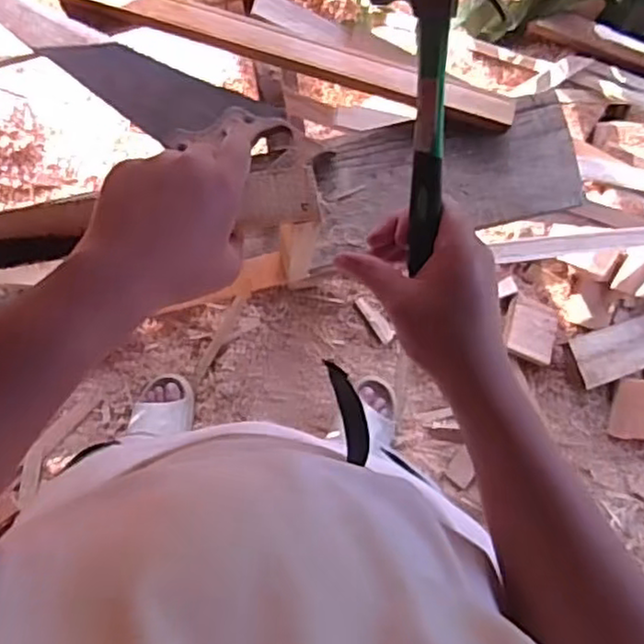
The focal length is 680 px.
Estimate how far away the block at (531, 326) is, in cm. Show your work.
Endpoints: (532, 298), (532, 363)
Physical size ≈ 13.5 cm
Apparent size = 363 − 298 = 65 px
Depth = focal length × physical size ÷ apparent size = 680 × 13.5 ÷ 65 = 141.2 cm
